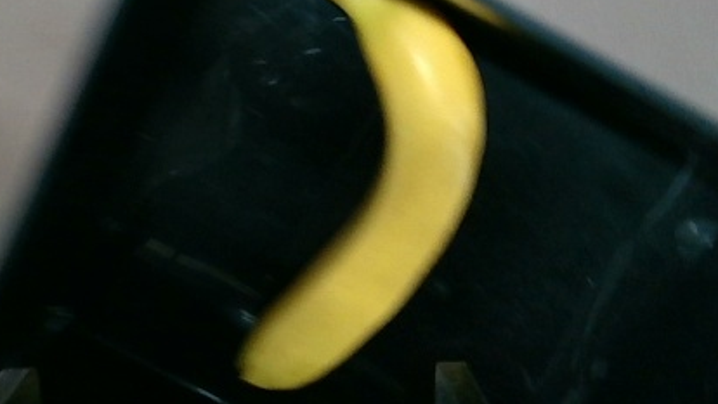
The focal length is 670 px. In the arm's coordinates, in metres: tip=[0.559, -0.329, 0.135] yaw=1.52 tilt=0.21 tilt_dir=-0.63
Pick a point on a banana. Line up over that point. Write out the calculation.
Banana: pixel (373, 266)
Going straight down, the gripper lands at: (299, 180)
Offset right in the image ≈ 0.033 m
Offset up in the image ≈ -0.024 m
Image right, in the arm's axes = (cos(yaw), sin(yaw)) = (cos(1.52), sin(1.52)) = (0.051, 0.999)
Image up, in the arm's axes = (-sin(yaw), cos(yaw)) = (-0.999, 0.051)
Move = offset right · image right + offset up · image up = 0.033 · (0.051, 0.999) + (-0.024) · (-0.999, 0.051) = (0.026, 0.032) m
Goal = tip + move = (0.559, -0.329) + (0.026, 0.032) = (0.585, -0.297) m
Length of the move = √(0.026² + 0.032²) = 0.041 m
Lined up to begin with (within 0.02 m)? 0.041 ≥ 0.02, so no
